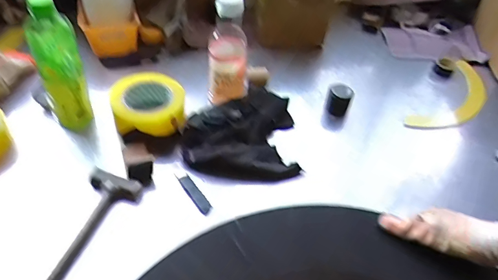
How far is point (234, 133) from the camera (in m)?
0.64
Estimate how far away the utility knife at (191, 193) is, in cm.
57.9
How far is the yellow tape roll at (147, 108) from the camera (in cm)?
66.0
